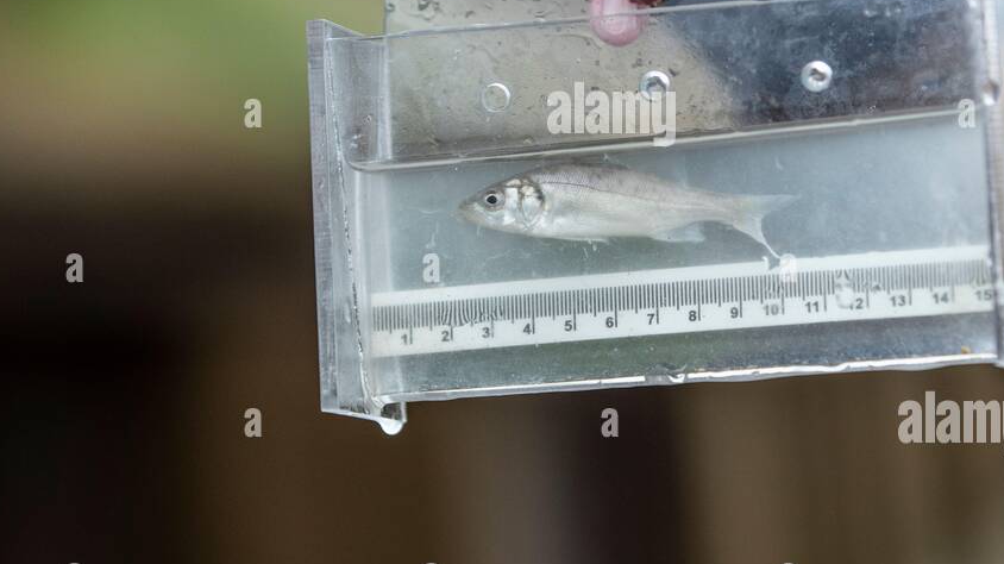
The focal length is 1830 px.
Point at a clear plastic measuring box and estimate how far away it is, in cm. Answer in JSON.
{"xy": [679, 142], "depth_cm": 44.6}
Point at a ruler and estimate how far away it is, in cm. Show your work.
Location: (686, 301)
Edge pixels: (375, 325), (987, 279)
Apparent size = √((987 - 375)² + (325 - 279)²) = 614 px
Actual size ≈ 14.9 cm
Depth = focal length × actual size / apparent size = 1830 × 14.9 / 614 = 44.4 cm
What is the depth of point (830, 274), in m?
0.441
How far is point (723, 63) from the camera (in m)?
0.446
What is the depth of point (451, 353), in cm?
45.2
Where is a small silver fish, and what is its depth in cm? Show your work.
Location: (613, 205)
Edge pixels: (462, 202), (792, 199)
Apparent size = √((792 - 462)² + (202 - 199)²) = 330 px
Actual size ≈ 8.0 cm
Depth = focal length × actual size / apparent size = 1830 × 8.0 / 330 = 44.4 cm
